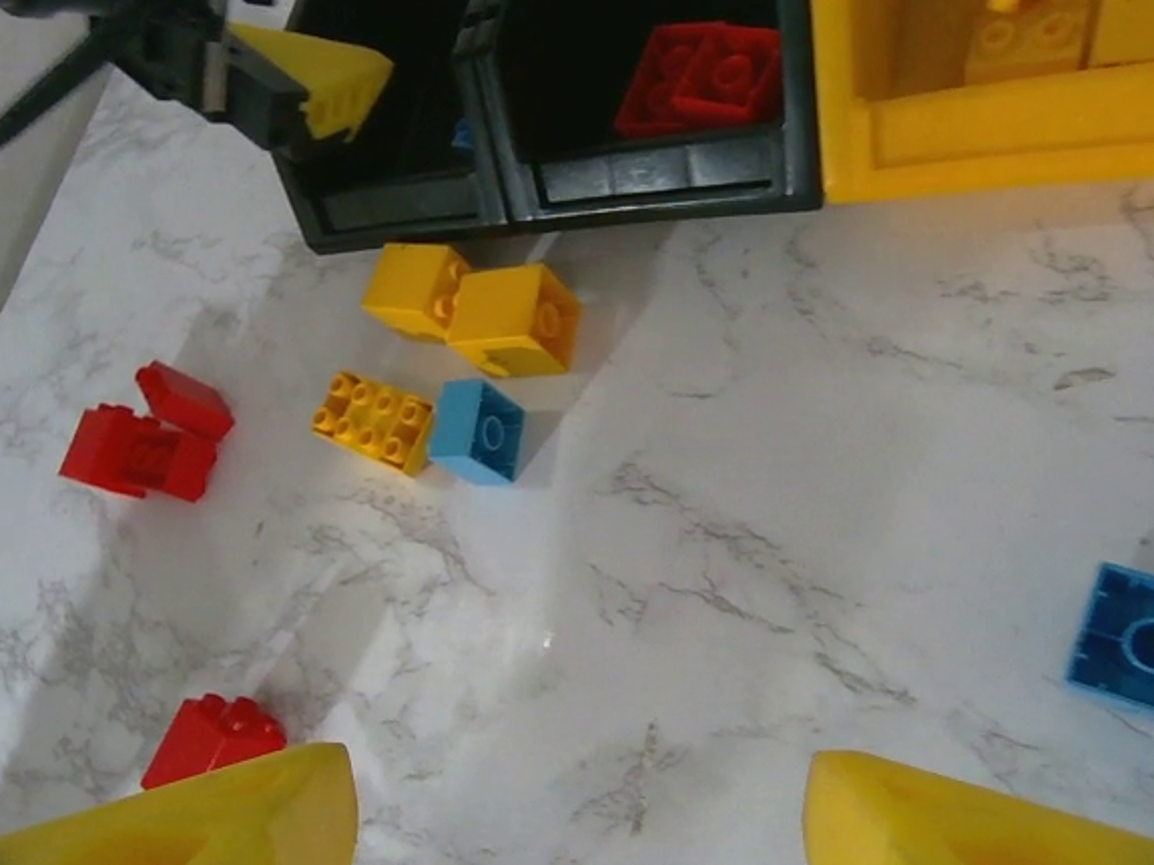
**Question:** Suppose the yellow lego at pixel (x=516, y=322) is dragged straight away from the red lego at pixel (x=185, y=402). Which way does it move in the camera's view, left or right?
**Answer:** right

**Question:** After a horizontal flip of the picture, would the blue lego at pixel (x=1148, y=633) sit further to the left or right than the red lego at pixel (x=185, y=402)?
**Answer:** left

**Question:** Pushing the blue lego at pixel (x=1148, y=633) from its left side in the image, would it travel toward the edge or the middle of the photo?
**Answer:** the edge

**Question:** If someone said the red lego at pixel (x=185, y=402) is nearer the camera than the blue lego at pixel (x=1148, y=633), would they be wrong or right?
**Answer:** wrong

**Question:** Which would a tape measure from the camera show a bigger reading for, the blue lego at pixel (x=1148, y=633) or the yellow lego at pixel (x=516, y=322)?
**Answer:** the yellow lego

